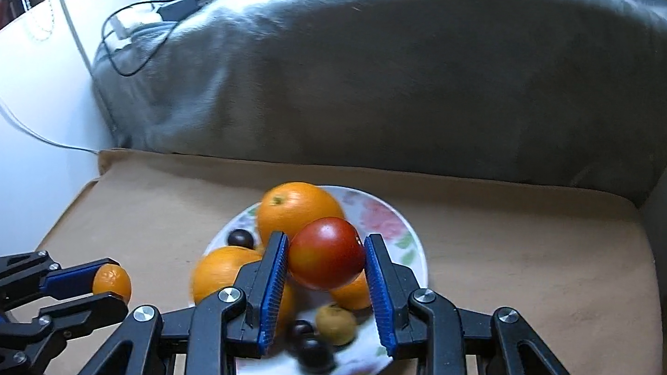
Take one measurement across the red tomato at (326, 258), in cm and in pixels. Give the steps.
Physical size ≈ 3.0 cm
Endpoints: (326, 217), (326, 289)
Apparent size = 289 - 217 = 72 px
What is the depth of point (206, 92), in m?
0.281
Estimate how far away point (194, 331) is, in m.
0.061
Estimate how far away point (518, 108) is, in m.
0.176
